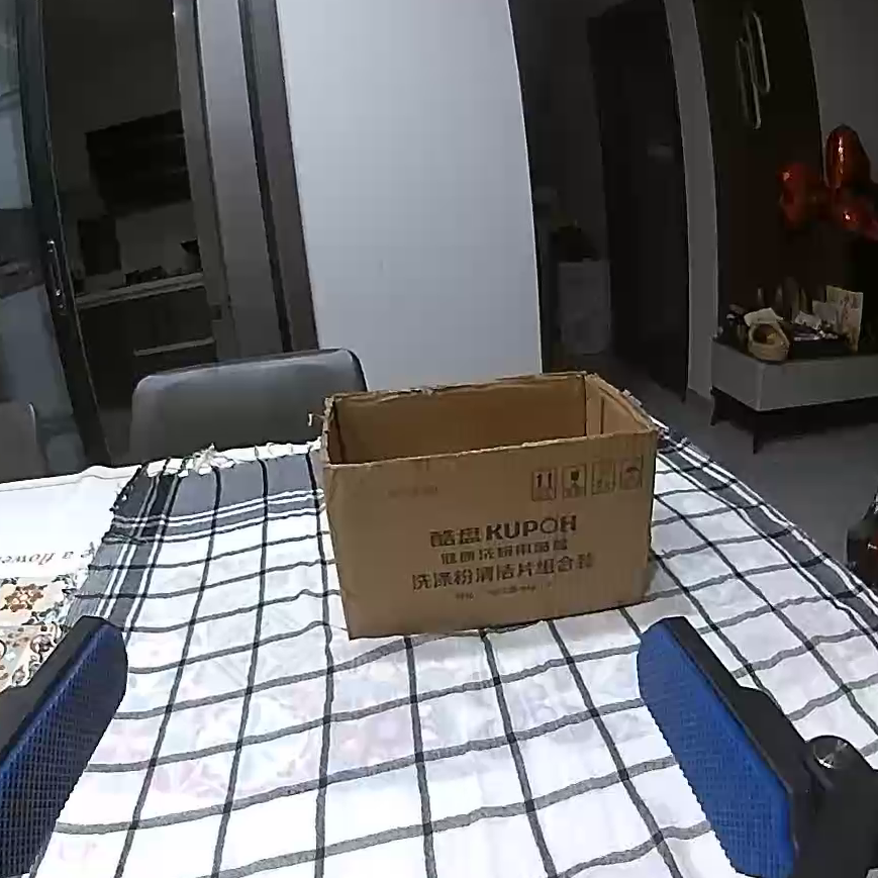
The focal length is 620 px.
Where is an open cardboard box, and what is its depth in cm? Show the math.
Position in the image: (491, 507)
Edges: (329, 521), (654, 487)
Apparent size = sqrt((654 - 329)^2 + (521 - 487)^2) = 327 px
Actual size ≈ 22.6 cm
Distance = focal length * actual size / apparent size = 620 * 22.6 / 327 = 42.9 cm
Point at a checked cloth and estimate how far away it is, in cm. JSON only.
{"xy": [370, 770], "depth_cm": 34.0}
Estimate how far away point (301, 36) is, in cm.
128.2
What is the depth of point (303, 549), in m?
0.596
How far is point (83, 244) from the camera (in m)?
3.483
